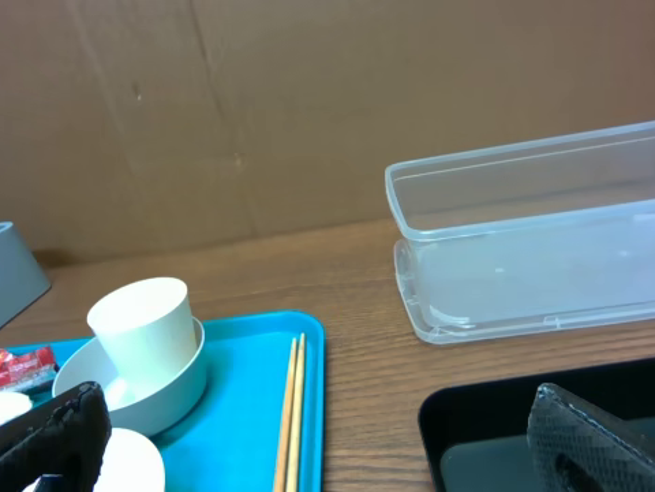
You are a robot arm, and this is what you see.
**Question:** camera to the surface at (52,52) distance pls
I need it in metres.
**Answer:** Its depth is about 0.540 m.

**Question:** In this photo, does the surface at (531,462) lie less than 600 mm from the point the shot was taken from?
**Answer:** yes

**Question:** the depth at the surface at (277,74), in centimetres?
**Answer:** I'd estimate 54.6 cm.

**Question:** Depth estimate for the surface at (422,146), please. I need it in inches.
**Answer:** The camera is 23.0 in from the surface at (422,146).

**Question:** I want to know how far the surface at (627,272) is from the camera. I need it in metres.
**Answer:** Its depth is about 0.356 m.

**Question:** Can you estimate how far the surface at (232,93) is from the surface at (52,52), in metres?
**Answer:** Roughly 0.230 m in a straight line.

